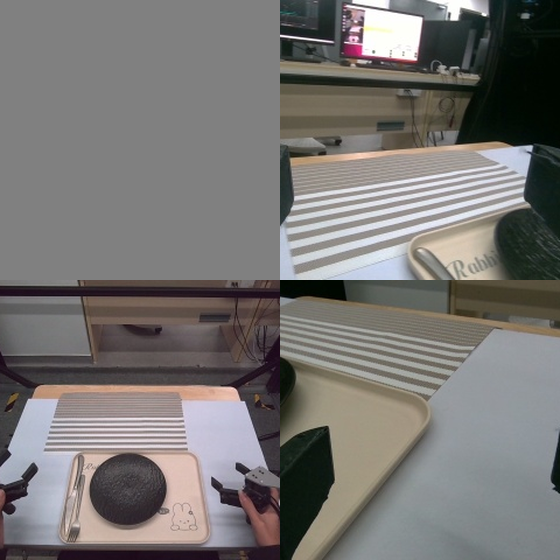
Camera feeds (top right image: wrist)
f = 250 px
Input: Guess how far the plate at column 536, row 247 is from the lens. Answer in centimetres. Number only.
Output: 29.9
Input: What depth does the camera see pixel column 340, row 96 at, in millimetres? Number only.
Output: 1461
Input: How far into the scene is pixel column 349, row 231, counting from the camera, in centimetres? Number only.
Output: 28.4
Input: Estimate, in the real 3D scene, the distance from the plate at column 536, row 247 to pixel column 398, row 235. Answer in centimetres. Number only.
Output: 15.1
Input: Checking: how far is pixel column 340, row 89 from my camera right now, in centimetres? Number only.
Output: 144.4
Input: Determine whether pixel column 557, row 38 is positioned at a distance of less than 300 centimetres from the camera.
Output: yes
